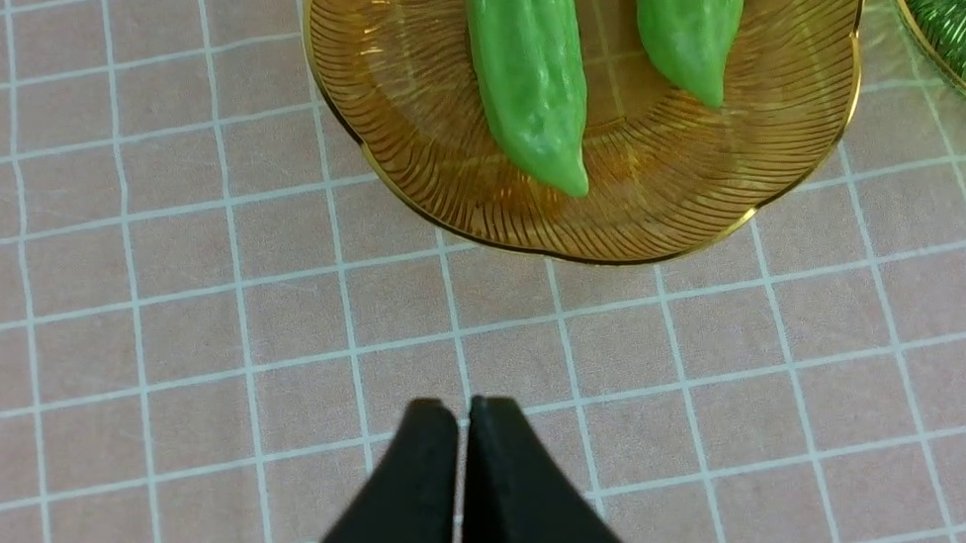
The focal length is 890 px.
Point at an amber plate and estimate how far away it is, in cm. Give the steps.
Pixel: (693, 164)
Edge pixels: (312, 69), (859, 69)
Apparent size = 859 - 312 = 547 px
Physical size ≈ 24.0 cm
Depth = focal length * physical size / apparent size = 890 * 24.0 / 547 = 39.0 cm
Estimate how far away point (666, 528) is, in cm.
38.4
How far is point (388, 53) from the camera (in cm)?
42.8
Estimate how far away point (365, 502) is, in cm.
8.6
